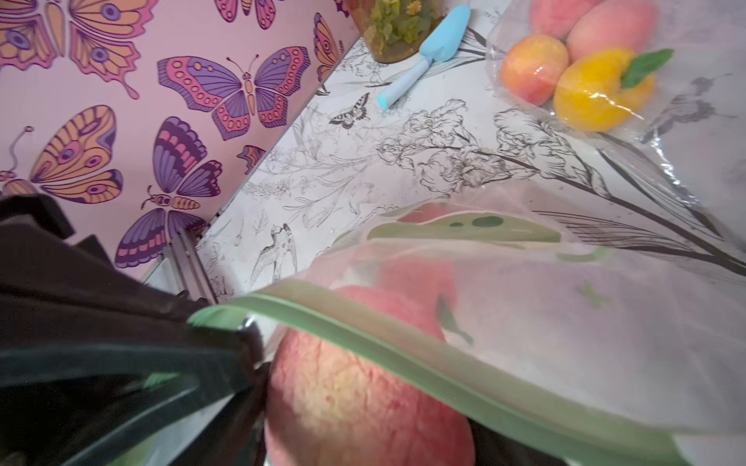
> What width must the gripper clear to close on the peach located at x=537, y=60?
6.3 centimeters
